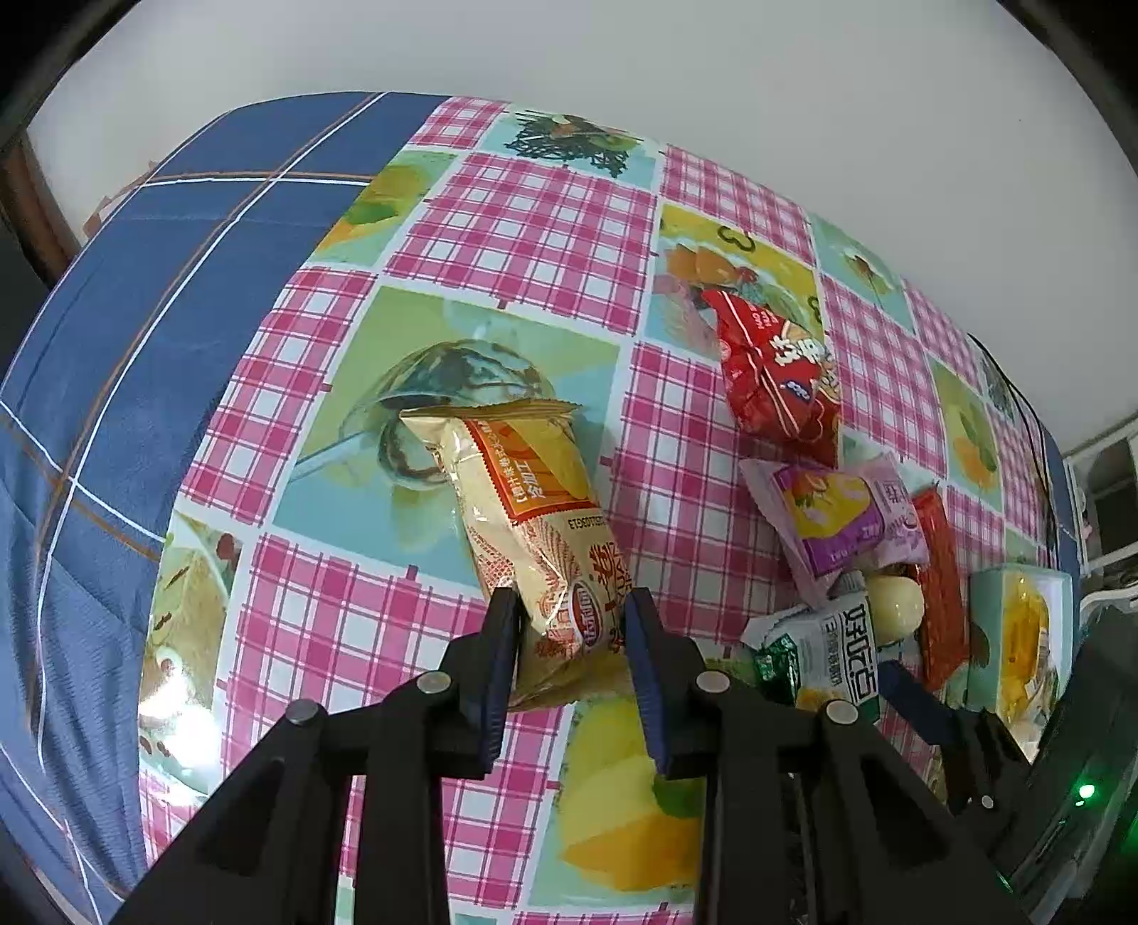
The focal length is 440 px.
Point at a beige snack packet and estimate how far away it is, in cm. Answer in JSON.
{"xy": [540, 526], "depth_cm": 10.8}
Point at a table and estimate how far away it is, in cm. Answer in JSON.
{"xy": [526, 235], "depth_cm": 19.5}
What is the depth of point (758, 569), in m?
0.171
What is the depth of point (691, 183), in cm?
23.7
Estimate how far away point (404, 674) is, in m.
0.131
